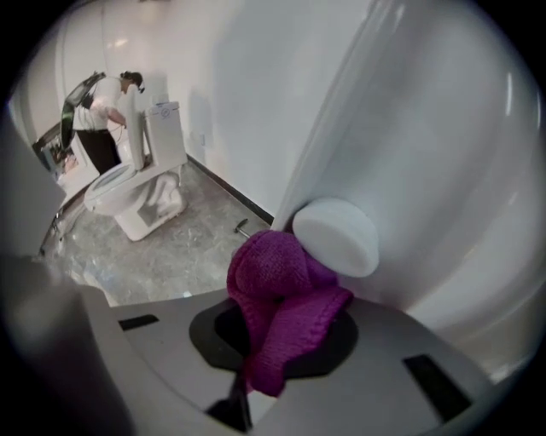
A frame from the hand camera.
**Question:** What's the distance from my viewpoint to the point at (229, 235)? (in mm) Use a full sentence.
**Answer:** As far as I can tell, the point at (229, 235) is 794 millimetres from the camera.

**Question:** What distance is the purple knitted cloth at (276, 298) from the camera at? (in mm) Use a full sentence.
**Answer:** From the lens, the purple knitted cloth at (276, 298) is about 81 millimetres away.

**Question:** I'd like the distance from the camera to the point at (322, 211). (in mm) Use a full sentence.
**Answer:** The distance from the camera to the point at (322, 211) is 71 millimetres.

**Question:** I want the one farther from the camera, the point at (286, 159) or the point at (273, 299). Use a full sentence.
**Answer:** Between the point at (286, 159) and the point at (273, 299), the object deeper in the scene is the point at (286, 159).

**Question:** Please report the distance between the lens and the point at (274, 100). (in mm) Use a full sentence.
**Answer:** The distance between the lens and the point at (274, 100) is 414 millimetres.

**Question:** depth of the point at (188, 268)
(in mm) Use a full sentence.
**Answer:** As far as I can tell, the point at (188, 268) is 607 millimetres from the camera.

